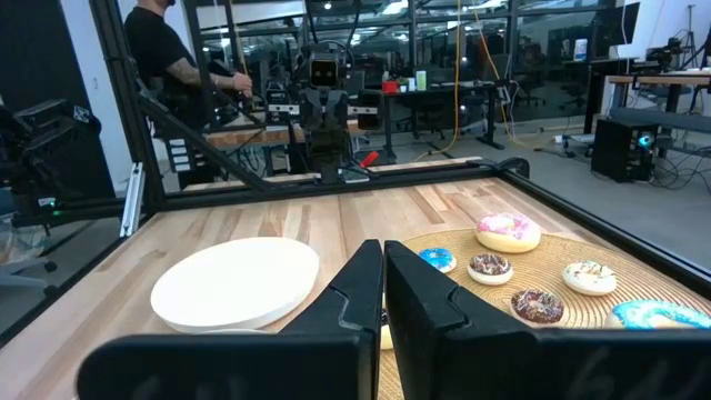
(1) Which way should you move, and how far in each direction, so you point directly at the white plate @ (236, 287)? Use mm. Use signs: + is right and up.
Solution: (-157, -202)
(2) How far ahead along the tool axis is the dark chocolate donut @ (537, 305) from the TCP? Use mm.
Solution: 191
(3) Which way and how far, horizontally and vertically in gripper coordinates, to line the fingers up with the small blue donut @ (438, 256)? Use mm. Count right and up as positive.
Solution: (+94, -172)
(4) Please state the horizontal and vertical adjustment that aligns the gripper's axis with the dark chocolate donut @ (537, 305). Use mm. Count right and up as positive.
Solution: (+164, -160)
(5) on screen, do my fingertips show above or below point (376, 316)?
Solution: above
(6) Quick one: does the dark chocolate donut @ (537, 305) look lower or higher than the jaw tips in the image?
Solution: lower
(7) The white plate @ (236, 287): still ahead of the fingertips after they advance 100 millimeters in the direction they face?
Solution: yes
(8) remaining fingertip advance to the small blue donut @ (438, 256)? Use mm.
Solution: 307
